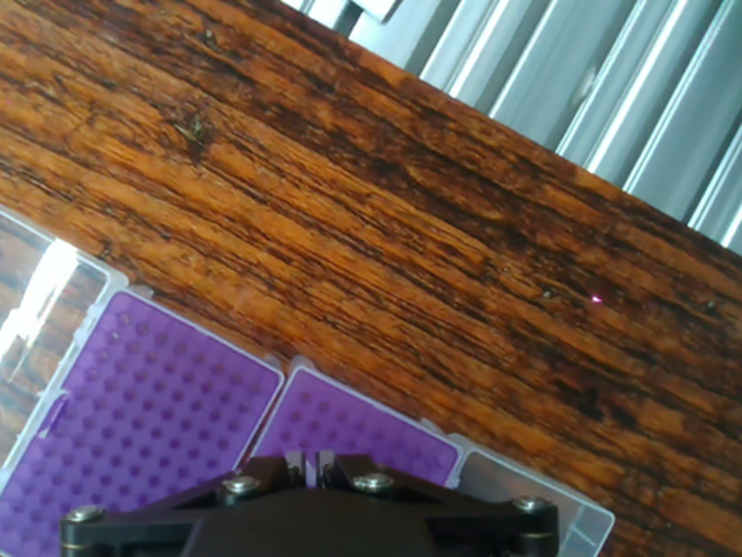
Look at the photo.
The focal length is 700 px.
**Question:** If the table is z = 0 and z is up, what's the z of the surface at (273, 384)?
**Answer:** Its height is 0.043 meters.

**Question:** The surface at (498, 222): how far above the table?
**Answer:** It's 0.000 meters up.

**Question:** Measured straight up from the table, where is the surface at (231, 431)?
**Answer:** It's 0.044 meters up.

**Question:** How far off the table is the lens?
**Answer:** The camera is at 0.340 meters.

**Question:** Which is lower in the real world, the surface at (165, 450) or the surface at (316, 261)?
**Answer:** The surface at (316, 261) is lower.

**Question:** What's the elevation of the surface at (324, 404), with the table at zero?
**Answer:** Its height is 0.044 meters.

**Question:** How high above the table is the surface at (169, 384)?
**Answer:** Its height is 0.044 meters.

